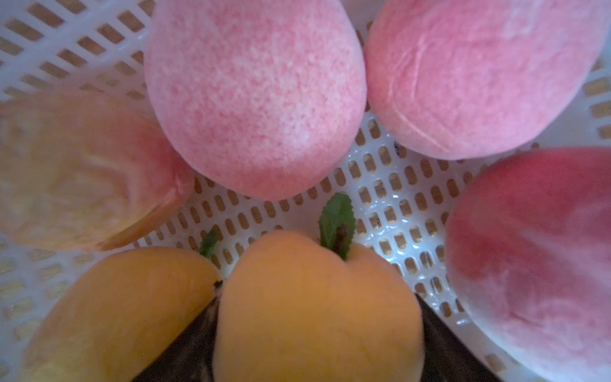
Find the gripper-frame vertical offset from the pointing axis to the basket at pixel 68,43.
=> up 3.8 inches
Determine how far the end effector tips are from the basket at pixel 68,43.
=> 5.6 inches
